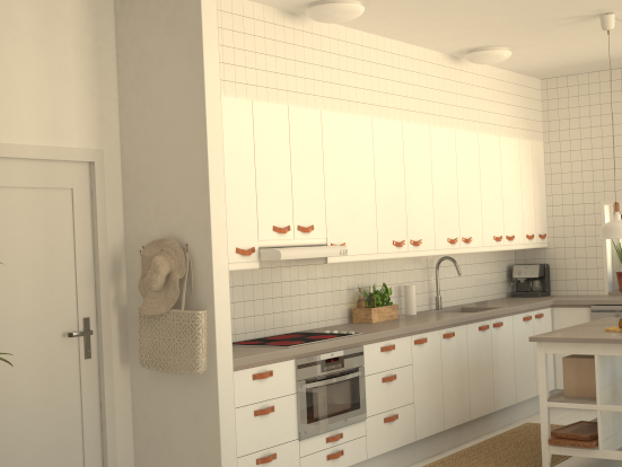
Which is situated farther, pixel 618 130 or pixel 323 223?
pixel 618 130

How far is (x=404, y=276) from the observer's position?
7659mm

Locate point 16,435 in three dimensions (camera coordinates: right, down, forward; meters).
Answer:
(-1.39, 0.96, 4.71)

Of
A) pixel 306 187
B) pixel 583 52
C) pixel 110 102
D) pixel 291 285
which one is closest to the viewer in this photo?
pixel 110 102

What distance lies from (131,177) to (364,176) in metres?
1.89

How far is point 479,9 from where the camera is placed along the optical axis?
622 centimetres

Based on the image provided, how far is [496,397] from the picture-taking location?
7593 millimetres

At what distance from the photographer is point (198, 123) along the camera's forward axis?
16.3 ft

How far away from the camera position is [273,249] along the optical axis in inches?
221

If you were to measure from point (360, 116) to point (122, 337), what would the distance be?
2318 millimetres

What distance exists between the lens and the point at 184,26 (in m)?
5.00

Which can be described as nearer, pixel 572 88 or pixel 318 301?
pixel 318 301

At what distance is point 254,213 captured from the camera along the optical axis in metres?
5.65

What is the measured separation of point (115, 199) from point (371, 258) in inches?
80.5

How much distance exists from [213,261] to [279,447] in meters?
1.15

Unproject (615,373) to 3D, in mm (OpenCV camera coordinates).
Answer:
(1893, 873, 6247)

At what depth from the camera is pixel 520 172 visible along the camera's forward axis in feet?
28.5

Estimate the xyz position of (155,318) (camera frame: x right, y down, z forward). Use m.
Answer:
(-0.79, 0.43, 5.06)

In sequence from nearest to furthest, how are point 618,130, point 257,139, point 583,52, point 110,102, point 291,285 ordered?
point 110,102
point 257,139
point 291,285
point 583,52
point 618,130

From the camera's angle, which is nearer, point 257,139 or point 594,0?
point 257,139

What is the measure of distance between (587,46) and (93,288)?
443 centimetres

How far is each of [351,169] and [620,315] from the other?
9.86ft

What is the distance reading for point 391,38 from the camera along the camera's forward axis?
22.9 feet
